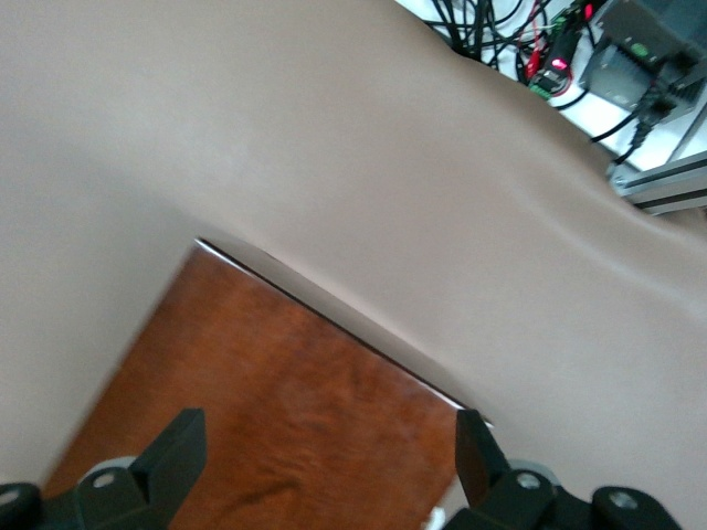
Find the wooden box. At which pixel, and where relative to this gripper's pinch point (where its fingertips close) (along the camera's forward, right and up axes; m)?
[277,421], offset (0.151, -0.048, -0.050)

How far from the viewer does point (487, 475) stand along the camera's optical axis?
0.114 metres

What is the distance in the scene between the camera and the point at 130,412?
1.032 ft

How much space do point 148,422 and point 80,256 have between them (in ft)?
1.011

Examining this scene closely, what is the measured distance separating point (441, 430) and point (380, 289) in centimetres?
23.3

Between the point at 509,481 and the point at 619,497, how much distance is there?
0.077 ft

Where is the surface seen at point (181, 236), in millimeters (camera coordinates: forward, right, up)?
(524, -215, 40)

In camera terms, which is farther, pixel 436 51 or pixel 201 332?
pixel 436 51

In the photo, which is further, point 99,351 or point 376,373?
point 99,351

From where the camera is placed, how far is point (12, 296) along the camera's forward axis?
1.714 ft

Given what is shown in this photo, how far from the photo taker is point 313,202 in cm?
52.5

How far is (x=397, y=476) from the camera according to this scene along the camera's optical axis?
316mm

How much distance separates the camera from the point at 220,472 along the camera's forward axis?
0.315 meters

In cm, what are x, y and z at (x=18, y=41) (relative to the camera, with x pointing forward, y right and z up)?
(52.2, -41.4, 27.9)

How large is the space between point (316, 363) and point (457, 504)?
0.348 metres

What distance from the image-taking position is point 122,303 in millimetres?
524

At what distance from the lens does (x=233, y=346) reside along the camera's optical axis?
31.5 cm
